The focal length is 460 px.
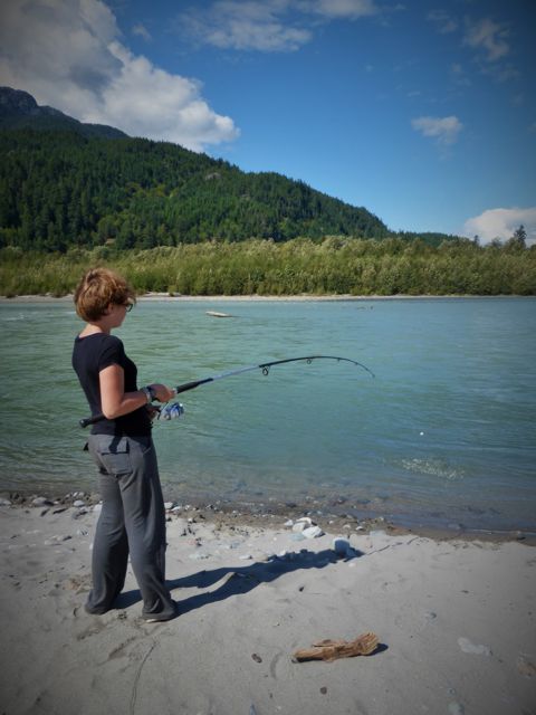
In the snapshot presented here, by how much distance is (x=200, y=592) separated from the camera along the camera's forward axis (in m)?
4.38

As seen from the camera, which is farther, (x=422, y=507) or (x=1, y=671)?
(x=422, y=507)

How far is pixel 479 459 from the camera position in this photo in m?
9.26

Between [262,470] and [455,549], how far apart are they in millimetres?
4080

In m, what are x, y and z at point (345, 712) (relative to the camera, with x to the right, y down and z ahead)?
(0.51, 2.33, 2.99)

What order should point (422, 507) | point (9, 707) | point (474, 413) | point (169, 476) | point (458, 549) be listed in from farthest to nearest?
point (474, 413), point (169, 476), point (422, 507), point (458, 549), point (9, 707)

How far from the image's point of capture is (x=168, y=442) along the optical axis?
1044cm

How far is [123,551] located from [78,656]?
30.7 inches

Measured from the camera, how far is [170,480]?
8188 millimetres

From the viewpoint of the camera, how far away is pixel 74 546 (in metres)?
5.33

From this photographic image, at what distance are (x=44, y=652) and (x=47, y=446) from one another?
7.39 m

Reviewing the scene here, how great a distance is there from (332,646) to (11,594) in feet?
9.73

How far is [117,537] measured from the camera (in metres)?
3.80

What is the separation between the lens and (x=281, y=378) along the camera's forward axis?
19.0m

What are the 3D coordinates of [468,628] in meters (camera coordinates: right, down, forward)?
(1.66, 2.25, 3.78)

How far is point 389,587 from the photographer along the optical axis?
14.5 feet

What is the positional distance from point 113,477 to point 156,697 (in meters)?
1.54

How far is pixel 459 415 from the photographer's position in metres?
12.8

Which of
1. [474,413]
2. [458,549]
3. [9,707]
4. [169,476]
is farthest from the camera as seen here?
[474,413]

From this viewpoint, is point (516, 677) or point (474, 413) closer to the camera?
point (516, 677)

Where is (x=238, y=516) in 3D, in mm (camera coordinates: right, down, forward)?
(-434, 2333, 6676)

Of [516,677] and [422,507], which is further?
[422,507]

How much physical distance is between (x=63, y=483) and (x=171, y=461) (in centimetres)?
203
